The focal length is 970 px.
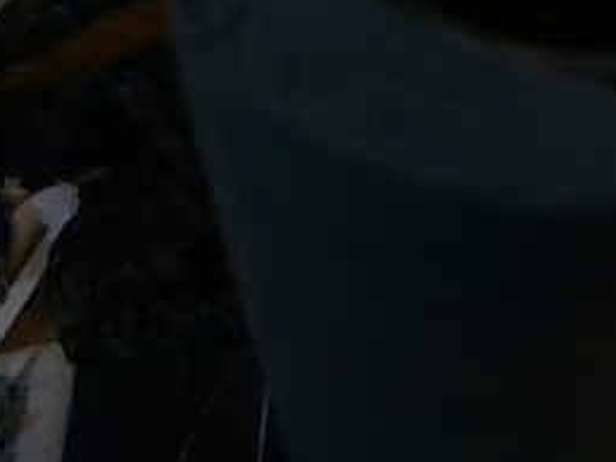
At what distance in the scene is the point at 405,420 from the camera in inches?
2.36

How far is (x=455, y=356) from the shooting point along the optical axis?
55 mm

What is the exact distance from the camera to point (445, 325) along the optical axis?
54mm

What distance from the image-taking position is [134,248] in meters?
0.78

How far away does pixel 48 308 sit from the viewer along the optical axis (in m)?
0.79

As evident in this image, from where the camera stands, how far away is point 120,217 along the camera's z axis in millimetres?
782

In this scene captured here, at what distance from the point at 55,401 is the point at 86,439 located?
39mm

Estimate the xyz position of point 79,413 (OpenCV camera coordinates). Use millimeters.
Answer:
(-174, 137, 777)

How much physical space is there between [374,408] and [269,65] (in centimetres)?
2.2

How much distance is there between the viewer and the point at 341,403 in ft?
0.20

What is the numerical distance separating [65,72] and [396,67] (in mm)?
767

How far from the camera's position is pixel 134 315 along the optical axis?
77.4cm

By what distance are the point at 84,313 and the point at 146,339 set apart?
55 mm

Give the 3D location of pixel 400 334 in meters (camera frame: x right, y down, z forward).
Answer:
(0.005, 0.006, 0.056)

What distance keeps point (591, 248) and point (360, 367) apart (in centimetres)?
1.6

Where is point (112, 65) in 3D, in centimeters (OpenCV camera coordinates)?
(-15.5, -13.1, 76.6)

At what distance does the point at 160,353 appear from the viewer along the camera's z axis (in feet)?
2.51
